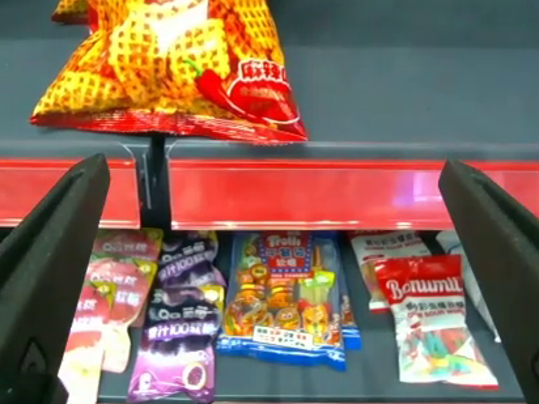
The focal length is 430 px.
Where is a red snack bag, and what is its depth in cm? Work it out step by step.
Location: (419, 280)
Edges: (420, 257), (448, 382)
Size in pixels = √((448 - 420)² + (382 - 257)²) = 128 px
True size ≈ 17.5 cm
Distance = focal length · true size / size in pixels = 430 · 17.5 / 128 = 58.8 cm
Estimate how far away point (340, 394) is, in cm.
55.0
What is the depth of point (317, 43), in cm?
33.0
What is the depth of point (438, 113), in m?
0.26
